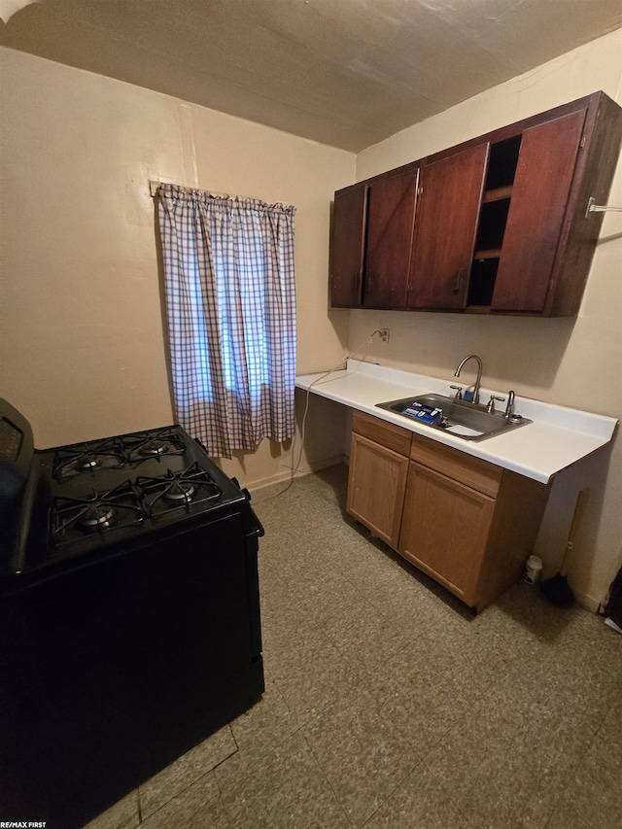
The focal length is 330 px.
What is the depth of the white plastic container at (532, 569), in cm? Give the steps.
Edges: (537, 556), (528, 583)
Actual span: about 15.2 cm
Apparent span = sqrt((537 - 528)^2 + (583 - 556)^2) = 28 px
Depth = focal length * actual span / apparent span = 330 * 15.2 / 28 = 179.1 cm
